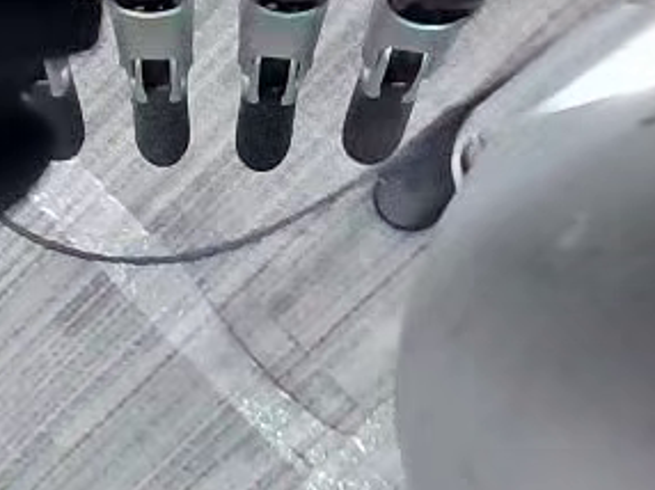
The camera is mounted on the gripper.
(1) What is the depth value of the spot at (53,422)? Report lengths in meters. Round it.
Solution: 0.57 meters
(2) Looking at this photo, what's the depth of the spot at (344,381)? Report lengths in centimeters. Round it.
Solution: 58 centimeters
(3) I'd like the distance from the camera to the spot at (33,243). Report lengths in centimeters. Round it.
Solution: 58 centimeters
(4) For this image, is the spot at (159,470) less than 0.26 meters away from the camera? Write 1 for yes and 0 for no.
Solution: 0
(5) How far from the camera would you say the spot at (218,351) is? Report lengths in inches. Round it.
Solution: 23 inches
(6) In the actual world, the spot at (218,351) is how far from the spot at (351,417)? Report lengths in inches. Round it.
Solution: 5 inches
